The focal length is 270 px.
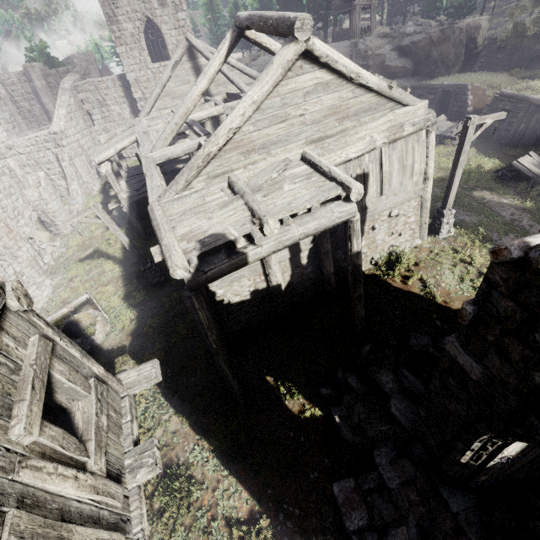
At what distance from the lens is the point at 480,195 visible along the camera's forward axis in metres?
14.0

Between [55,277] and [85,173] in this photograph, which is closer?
[55,277]

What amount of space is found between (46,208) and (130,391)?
1985 centimetres

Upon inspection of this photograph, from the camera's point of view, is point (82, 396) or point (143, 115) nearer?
point (82, 396)

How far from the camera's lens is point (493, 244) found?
11.5 meters

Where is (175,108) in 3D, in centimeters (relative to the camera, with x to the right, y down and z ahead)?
(-595, -1022, 1708)

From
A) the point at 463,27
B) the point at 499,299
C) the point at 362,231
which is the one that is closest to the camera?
the point at 499,299

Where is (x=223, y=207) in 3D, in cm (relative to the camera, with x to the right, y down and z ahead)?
(-115, -153, 664)

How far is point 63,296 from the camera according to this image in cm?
1532

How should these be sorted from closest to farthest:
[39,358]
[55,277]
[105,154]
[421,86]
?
[39,358] → [105,154] → [55,277] → [421,86]

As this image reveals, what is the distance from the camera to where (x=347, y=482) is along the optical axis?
20.7 ft

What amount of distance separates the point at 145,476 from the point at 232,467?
195 inches

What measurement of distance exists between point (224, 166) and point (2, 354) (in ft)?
19.4

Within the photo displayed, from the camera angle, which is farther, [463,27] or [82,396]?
[463,27]

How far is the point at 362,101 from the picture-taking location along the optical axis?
25.4 feet

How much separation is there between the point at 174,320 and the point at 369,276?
8744 millimetres

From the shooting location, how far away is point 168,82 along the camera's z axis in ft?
54.9

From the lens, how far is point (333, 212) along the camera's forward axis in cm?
658

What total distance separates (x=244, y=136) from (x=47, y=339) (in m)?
5.95

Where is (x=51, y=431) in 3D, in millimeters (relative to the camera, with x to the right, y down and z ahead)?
(-2336, 1724, 2881)

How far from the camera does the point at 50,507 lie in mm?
2500

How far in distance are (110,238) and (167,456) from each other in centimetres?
1361

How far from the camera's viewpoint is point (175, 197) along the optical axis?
7039 mm
